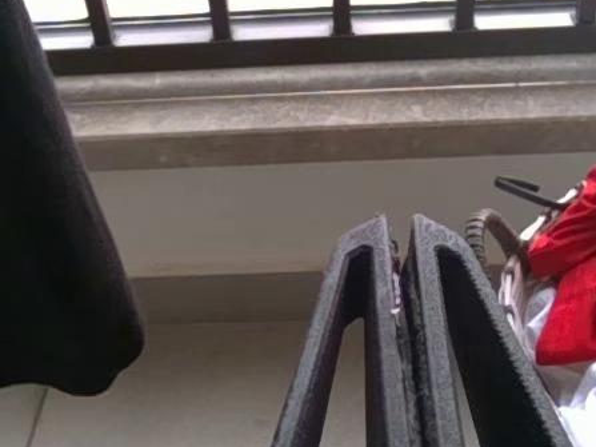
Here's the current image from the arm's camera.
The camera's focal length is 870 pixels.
Which has the lower depth value, the surface at (x=339, y=116) or the surface at (x=175, y=348)?
the surface at (x=339, y=116)
Which has the lower depth value, the surface at (x=196, y=390) or the surface at (x=544, y=331)?
the surface at (x=544, y=331)
Estimate depth: the surface at (x=258, y=32).
91.9 cm
So how far away from us is the surface at (x=128, y=11) in this picture?
95.0 cm
What's the camera's distance to the surface at (x=260, y=218)?
95.5 cm
Between the surface at (x=258, y=32) and the surface at (x=260, y=218), what's the distance?
19.6 cm
